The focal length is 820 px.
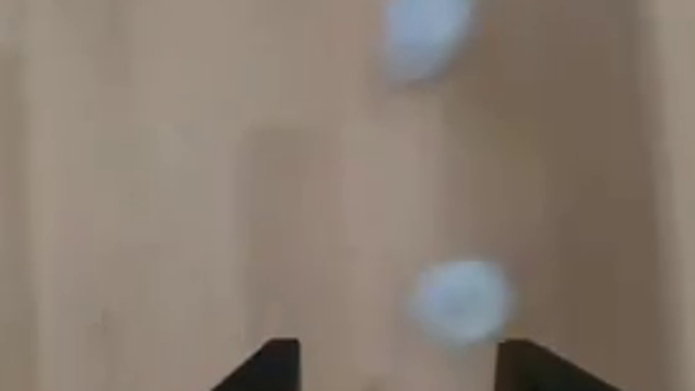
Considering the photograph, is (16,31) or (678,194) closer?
(678,194)

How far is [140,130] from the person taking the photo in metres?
0.37

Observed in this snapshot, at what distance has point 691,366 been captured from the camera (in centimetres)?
22.6

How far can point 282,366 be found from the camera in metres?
0.09

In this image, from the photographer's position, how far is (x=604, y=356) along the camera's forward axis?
0.37 meters

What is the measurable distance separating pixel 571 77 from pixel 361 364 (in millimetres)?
162

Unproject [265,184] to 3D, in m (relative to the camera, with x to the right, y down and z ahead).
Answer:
(-0.037, -0.005, 0.371)

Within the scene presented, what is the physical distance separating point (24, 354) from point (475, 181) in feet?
0.70

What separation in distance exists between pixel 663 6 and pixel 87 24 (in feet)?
0.82

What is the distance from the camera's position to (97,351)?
1.175 ft

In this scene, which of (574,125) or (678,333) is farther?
(574,125)

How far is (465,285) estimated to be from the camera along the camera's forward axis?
12.18 inches

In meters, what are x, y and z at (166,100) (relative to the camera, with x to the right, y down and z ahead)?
(-0.082, -0.043, 0.373)

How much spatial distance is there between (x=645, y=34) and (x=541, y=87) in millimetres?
144

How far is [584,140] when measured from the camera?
382 millimetres

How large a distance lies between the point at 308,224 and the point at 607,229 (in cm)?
13.5

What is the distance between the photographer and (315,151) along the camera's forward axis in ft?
1.23

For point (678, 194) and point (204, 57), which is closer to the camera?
point (678, 194)

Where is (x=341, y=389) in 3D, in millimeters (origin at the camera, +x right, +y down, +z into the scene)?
(-3, 86, 362)

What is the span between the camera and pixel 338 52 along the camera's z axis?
0.38 m

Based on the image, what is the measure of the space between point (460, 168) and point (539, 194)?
0.123 feet
